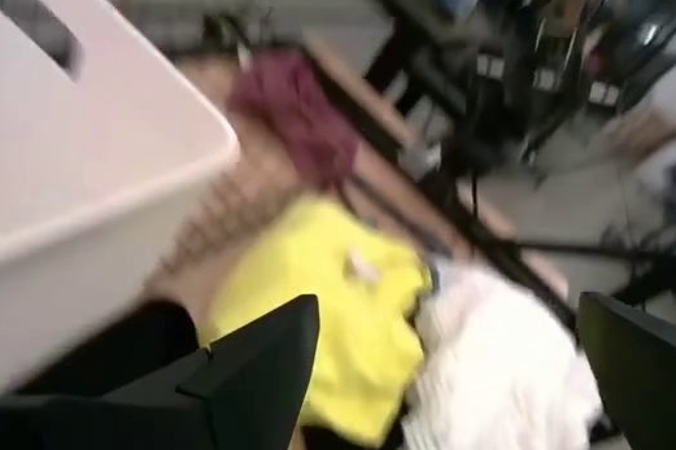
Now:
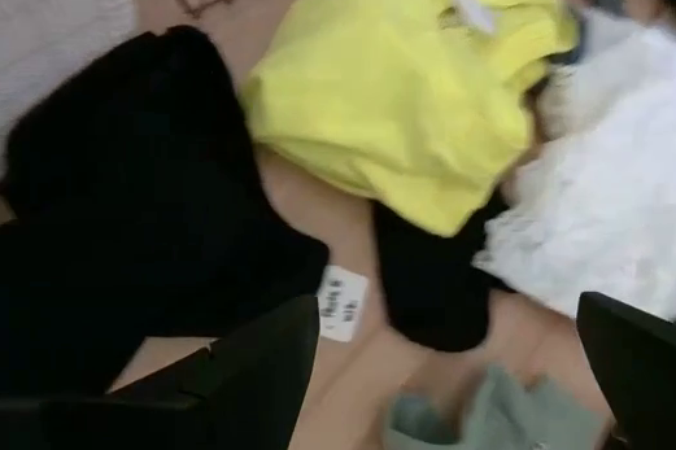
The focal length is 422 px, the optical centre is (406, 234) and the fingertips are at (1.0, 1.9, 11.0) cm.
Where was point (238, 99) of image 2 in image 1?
[196, 345]
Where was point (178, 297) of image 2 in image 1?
out of view
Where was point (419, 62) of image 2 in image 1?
[340, 308]
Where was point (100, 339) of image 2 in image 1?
out of view
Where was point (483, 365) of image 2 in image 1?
out of view
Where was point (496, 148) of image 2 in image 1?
[402, 362]
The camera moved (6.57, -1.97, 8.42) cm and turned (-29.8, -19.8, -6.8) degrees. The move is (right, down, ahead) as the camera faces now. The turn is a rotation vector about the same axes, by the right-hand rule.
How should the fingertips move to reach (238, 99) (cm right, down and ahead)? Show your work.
Same point in image 1: (196, 345)
Lens distortion: small
Corrected for the turn = (196, 345) rotated by (29.8, 19.8, 6.8) degrees = (360, 103)
Shift in x = 360 - 238 = 122 px
Pixels from centre = 360 - 406 = -46 px
Depth = (focal length × move right - pixels from centre × move ahead) / shift = (422 × 6.57 - (-46) × 8.42) / 122 = (2772.54 - (-387.32)) / 122 = 3159.86 / 122 = 25.9 cm
Right of the camera = (x - centre x) × depth / focal length = (238 - 406) × 25.9 / 422 = -10.3 cm
Down from the camera = (y - centre y) × depth / focal length = (99 - 234) × 25.9 / 422 = -8.3 cm
Offset = (right, down, depth) - fingertips = (-10.3, -8.3, 25.9) - (1.0, 1.9, 11.0) = (-11.3, -10.2, 14.9) cm
If I closed now, would that point be between the fingertips? no
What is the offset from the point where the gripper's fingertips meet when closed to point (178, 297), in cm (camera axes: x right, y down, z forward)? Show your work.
Same point in image 1: out of view, so can't triangulate
Depth ≈ 24.6 cm
Right of the camera ≈ -13.4 cm
Down from the camera ≈ 3.8 cm
Offset = (right, down, depth) - fingertips = (-13.4, 3.8, 24.6) - (1.0, 1.9, 11.0) = (-14.4, 1.9, 13.6) cm
If I closed now, would that point be between the fingertips? no
